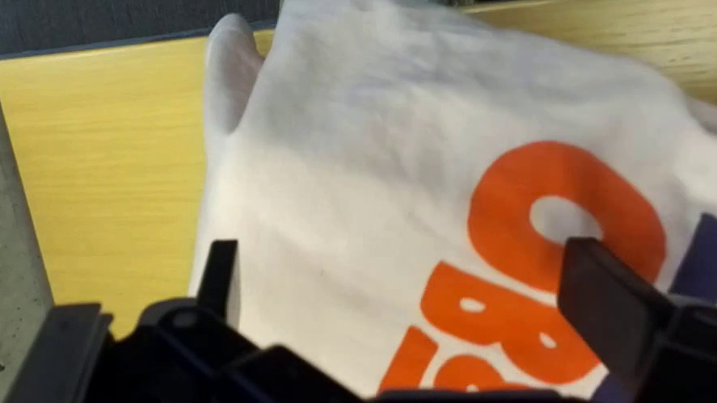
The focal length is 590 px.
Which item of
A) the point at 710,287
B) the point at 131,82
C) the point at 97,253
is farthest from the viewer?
the point at 97,253

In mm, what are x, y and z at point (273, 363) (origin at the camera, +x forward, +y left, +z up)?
(93, 14, -26)

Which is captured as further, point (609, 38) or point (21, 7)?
point (21, 7)

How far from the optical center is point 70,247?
0.43 m

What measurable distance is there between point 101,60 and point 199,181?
0.329 feet

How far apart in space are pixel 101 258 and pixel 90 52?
0.493ft

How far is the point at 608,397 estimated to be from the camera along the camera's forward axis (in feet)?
0.59

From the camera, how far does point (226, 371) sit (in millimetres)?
91

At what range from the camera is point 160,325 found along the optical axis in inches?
4.29

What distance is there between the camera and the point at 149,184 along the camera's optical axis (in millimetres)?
393

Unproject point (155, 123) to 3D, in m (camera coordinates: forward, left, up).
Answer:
(0.377, 0.133, 0.051)

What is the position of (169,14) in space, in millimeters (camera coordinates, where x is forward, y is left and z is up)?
(1137, 373, 369)

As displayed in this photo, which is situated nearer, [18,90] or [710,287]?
[710,287]

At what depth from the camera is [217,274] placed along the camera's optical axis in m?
0.13

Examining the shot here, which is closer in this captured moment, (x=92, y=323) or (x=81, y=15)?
(x=92, y=323)

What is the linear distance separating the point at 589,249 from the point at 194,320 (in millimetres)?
100

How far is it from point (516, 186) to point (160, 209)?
28.1cm

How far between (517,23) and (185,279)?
10.64 inches

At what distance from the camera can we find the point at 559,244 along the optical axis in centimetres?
18.4

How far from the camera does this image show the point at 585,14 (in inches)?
12.01

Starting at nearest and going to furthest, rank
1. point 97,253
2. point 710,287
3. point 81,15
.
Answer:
point 710,287 < point 97,253 < point 81,15

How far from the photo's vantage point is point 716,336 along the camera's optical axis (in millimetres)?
117

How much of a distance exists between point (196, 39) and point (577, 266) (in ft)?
0.89
